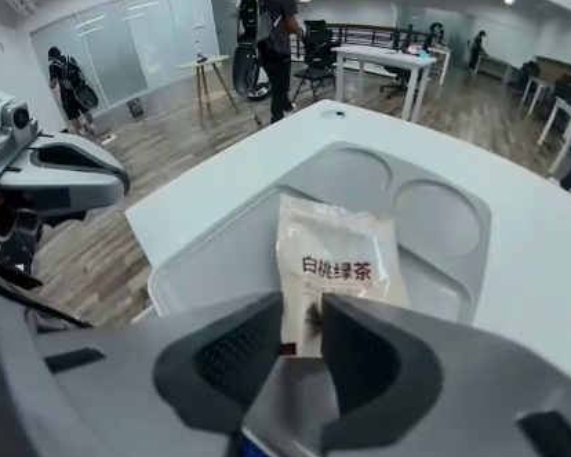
(1) Could you work out the distance between the packet at (334, 261) and the spot at (148, 100)?
A. 15.9 ft
B. 8.7 ft
Solution: A. 15.9 ft
(2) I'm checking: the spot at (148, 100) further than 19 ft from the camera?
A. No
B. Yes
Solution: A. No
(3) Find which of the spot at (206, 290) and the spot at (128, 116) lies farther from the camera.
A. the spot at (128, 116)
B. the spot at (206, 290)
Solution: A. the spot at (128, 116)
(4) Check which of the spot at (429, 10) and the packet at (334, 261) is farther from the camera.
A. the spot at (429, 10)
B. the packet at (334, 261)
Solution: A. the spot at (429, 10)
(5) If you stretched a string from the spot at (128, 116) straight to the spot at (371, 174), how long would it be?
A. 1.4 ft
B. 6.4 ft
C. 13.7 ft
D. 3.0 ft
Solution: C. 13.7 ft
(6) Where along the depth axis is the spot at (193, 192), counting from the camera?
A. 2.4 ft
B. 0.7 ft
C. 1.1 ft
D. 1.6 ft
Solution: C. 1.1 ft
(7) Now determine: the spot at (371, 174) or the spot at (152, 98), which is farther from the camera?
A. the spot at (152, 98)
B. the spot at (371, 174)
Solution: A. the spot at (152, 98)
(8) Now find how far the spot at (429, 10) is from the spot at (152, 98).
A. 20.1 ft
B. 33.3 ft
Solution: A. 20.1 ft
